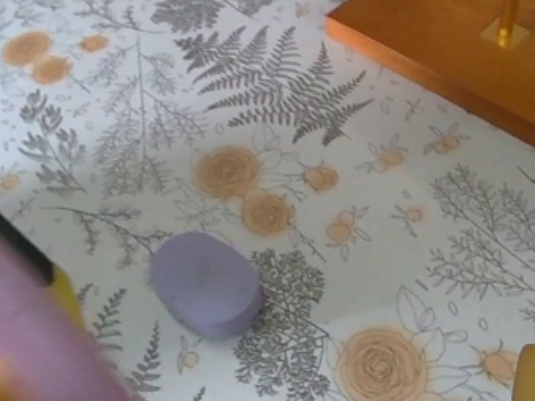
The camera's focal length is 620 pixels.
Query: longest dimension the purple oval case seen at (204, 282)
Result: 6.0cm.
Query: What gripper opening do I need for the purple oval case seen at (204, 282)?
Result: 4.2cm.
Query: How far back from the lens is the purple oval case seen at (204, 282)?
Result: 29.8cm.
